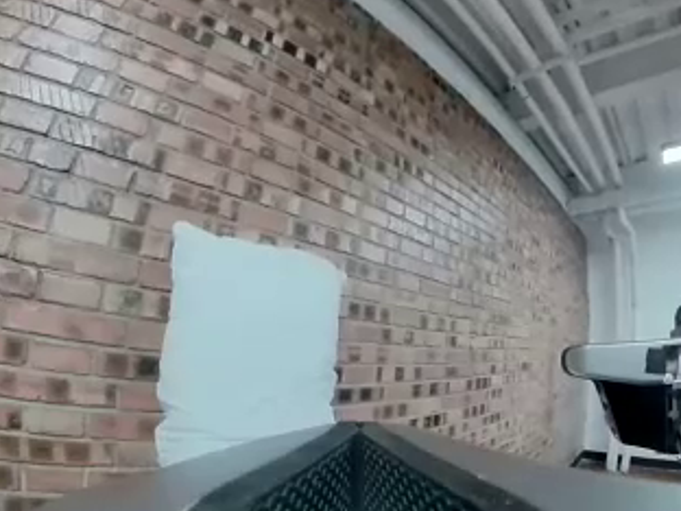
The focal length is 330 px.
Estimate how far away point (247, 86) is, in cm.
75.8
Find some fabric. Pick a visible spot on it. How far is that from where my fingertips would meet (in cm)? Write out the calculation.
Where the fingertips would meet: pixel (373, 423), depth ≈ 11.0 cm
Fabric: pixel (247, 367), depth ≈ 48.9 cm
Ahead = object depth − fingertip depth = 48.9 − 11.0 = 37.9 cm
Right of the fingertips ≈ -16.8 cm
Down from the fingertips ≈ 9.7 cm
Distance = √(ahead² + right² + down²) = √(37.9² + (-16.8)² + 9.7²) = 42.6 cm
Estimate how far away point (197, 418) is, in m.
0.432
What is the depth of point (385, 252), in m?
1.030
